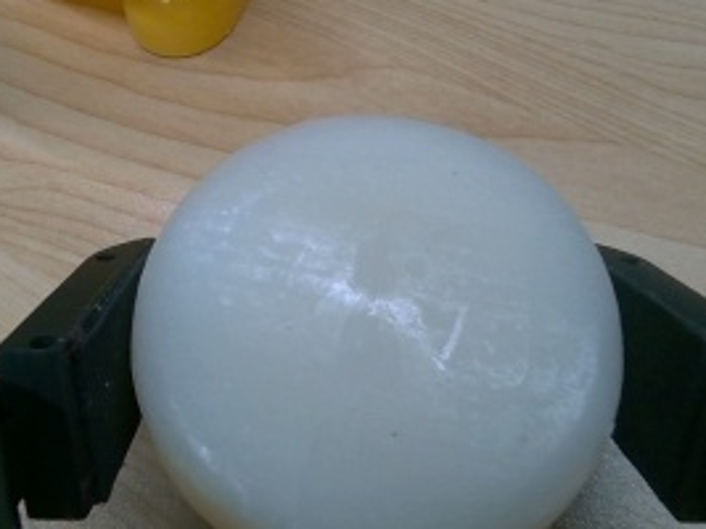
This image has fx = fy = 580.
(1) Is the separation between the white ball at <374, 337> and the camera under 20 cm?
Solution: Yep.
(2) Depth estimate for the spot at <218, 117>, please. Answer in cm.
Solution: 13.4 cm.
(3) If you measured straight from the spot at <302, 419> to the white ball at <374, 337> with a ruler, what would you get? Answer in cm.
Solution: 1.2 cm.
